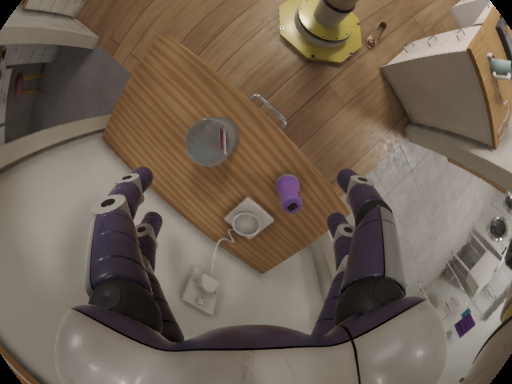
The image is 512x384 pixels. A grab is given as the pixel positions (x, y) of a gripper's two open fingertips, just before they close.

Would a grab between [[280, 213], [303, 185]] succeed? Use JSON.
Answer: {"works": true}

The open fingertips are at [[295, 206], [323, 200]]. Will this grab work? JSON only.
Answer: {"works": false, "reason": "finger_hits_object"}

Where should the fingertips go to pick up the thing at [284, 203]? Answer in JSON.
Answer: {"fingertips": [[276, 201], [304, 193]]}

